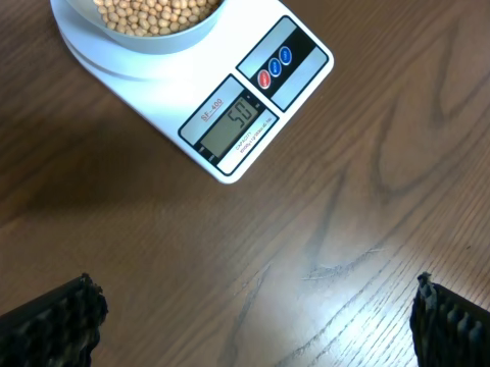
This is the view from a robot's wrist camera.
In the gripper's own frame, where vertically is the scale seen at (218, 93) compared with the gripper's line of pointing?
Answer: Up: 1.9 centimeters.
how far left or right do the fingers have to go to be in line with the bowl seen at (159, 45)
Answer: Left: 6.8 centimeters.
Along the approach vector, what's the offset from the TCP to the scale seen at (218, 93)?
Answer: Approximately 20.5 centimeters.
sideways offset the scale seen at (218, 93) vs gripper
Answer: Left: 3.4 centimeters.
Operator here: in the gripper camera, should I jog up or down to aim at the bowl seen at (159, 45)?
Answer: Up.
